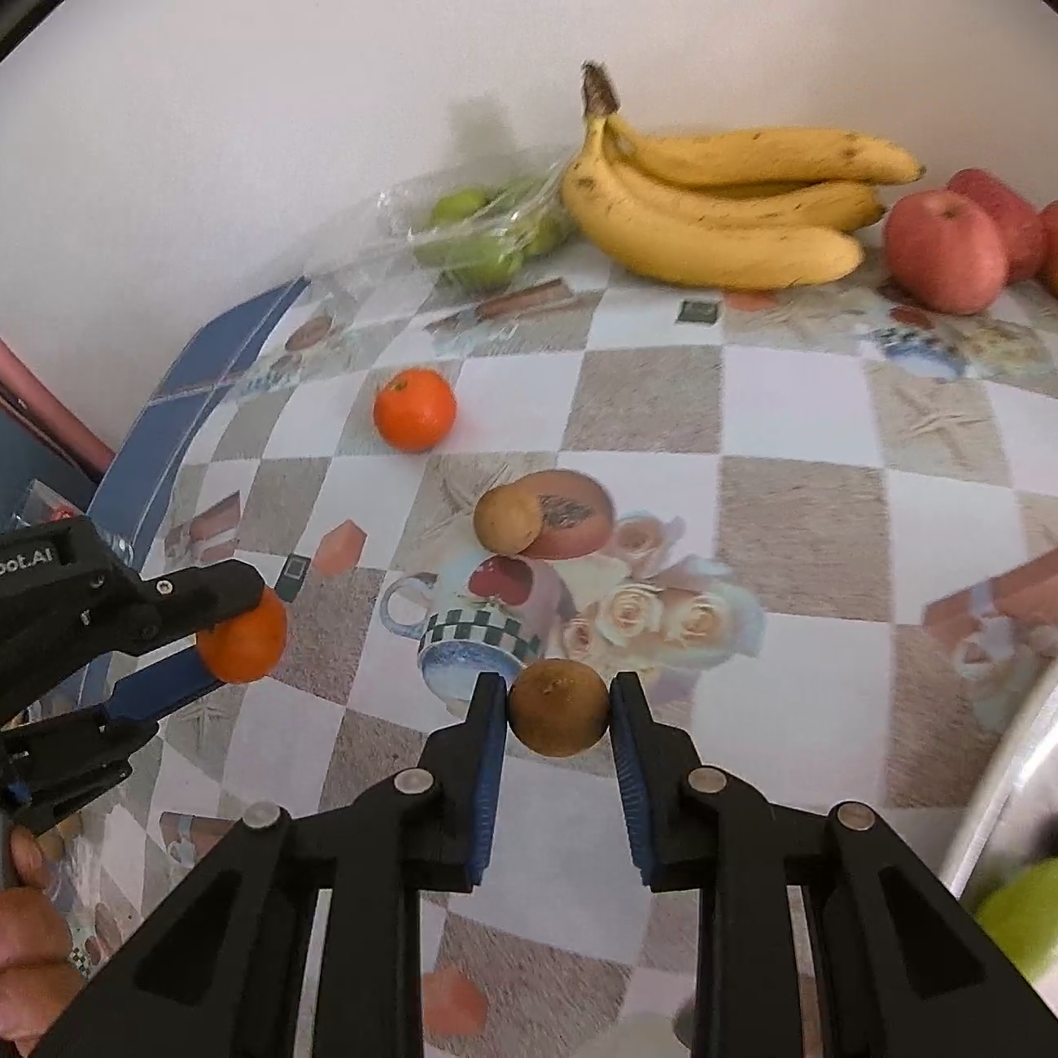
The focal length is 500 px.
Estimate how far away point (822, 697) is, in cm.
13.7
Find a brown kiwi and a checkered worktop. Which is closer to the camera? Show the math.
Brown kiwi: pixel (559, 706), depth ~ 11.0 cm
Checkered worktop: pixel (799, 424), depth ~ 17.8 cm
Compare the depths: 11.0 < 17.8
Closer to the camera: brown kiwi
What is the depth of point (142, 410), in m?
0.444
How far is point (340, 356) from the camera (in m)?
0.299
